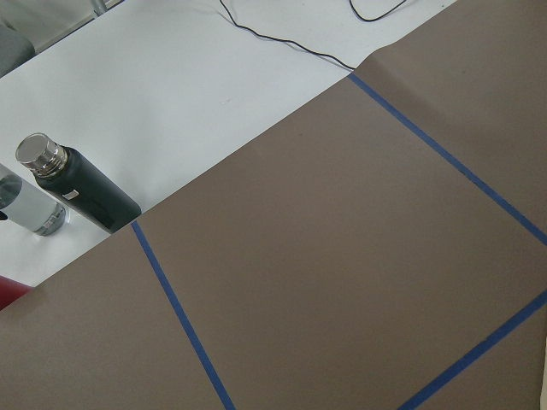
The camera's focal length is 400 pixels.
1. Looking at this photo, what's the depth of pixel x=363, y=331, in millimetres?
About 451 mm.
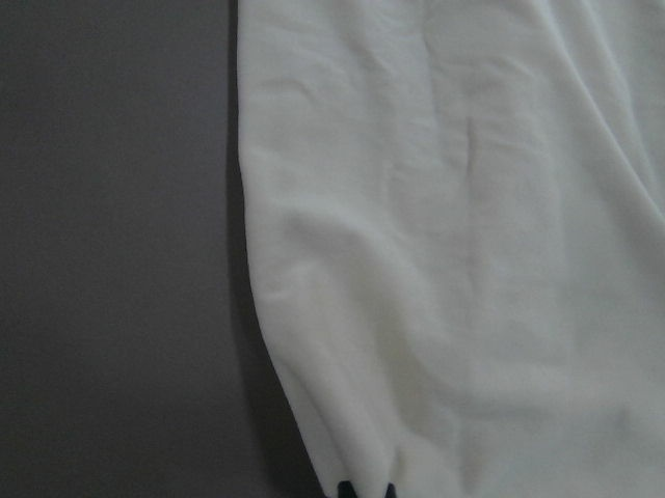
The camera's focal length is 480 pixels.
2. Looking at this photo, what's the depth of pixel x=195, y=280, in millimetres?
About 157 mm.
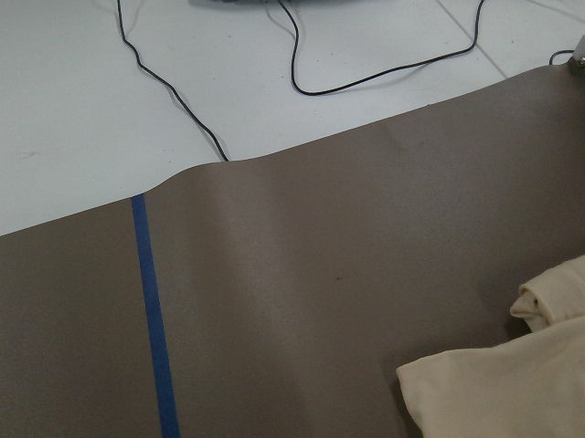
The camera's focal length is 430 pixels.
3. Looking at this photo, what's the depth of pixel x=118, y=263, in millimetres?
About 296 mm.
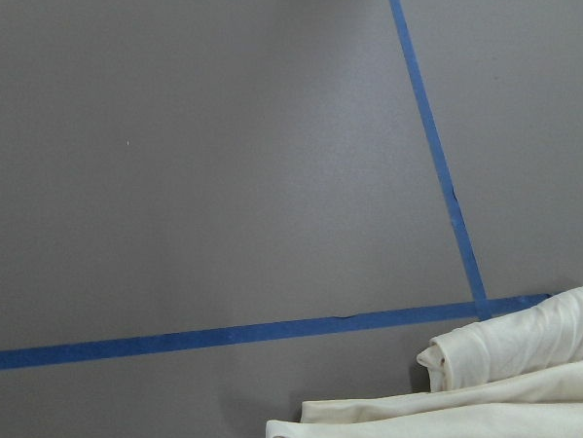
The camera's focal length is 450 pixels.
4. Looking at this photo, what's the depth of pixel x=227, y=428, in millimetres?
About 248 mm.
